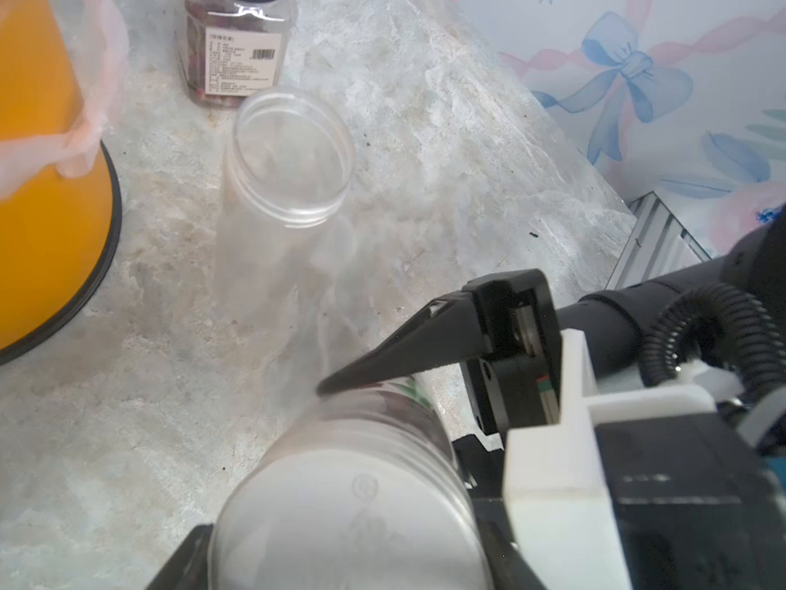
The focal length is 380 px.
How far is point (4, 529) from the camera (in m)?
0.227
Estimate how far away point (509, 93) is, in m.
0.487
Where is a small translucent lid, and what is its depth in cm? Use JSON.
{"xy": [349, 562], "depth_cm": 8.1}
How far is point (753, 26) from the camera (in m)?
0.398
